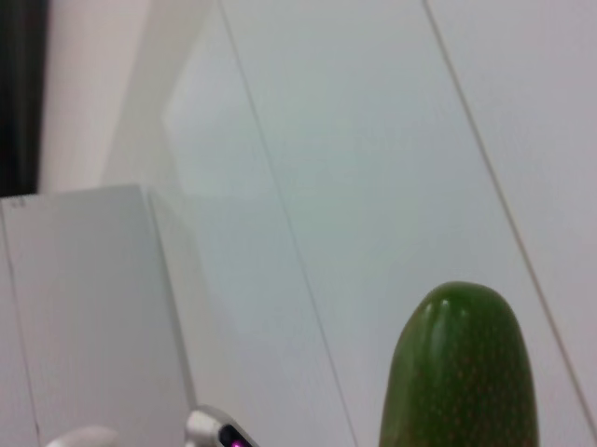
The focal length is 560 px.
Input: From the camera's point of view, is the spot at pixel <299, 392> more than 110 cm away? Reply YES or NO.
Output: NO
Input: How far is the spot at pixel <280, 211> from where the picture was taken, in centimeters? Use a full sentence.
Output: The depth of the spot at pixel <280, 211> is 80.7 cm.
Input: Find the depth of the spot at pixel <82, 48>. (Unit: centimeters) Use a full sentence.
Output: Looking through the camera, the spot at pixel <82, 48> is about 177.2 cm away.
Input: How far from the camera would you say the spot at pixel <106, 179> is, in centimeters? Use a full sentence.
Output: The distance from the camera to the spot at pixel <106, 179> is 180.5 cm.
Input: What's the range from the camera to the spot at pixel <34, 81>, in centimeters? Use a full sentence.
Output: The spot at pixel <34, 81> is at a depth of 273.8 cm.
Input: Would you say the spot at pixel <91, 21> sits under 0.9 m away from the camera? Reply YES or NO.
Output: NO
